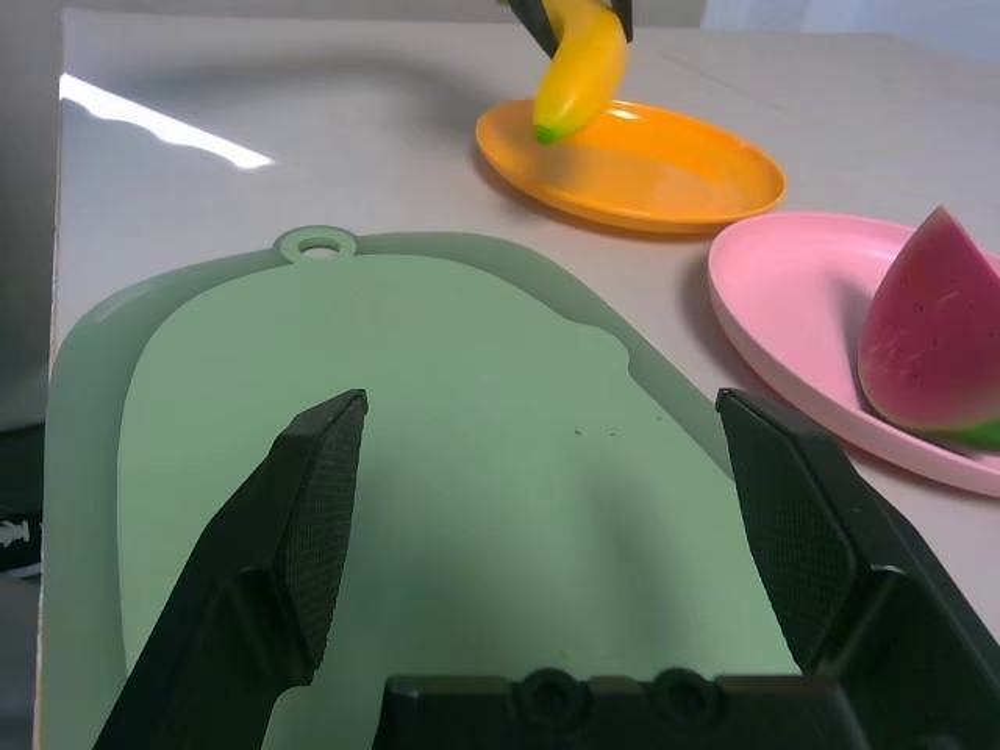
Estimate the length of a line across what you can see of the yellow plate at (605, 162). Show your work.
Actual size ~ 19.2 cm
Endpoints: (479, 144), (785, 188)
Size in pixels = sqrt((785 - 479)**2 + (188 - 144)**2) = 309 px
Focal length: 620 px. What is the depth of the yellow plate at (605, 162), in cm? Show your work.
Depth = focal length * actual size / size in pixels = 620 * 19.2 / 309 = 38.5 cm
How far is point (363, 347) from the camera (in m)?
0.245
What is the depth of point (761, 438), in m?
0.109
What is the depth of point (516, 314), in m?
0.274
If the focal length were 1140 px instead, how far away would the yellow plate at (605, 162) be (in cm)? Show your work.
Depth = focal length * actual size / size in pixels = 1140 * 19.2 / 309 = 70.8 cm
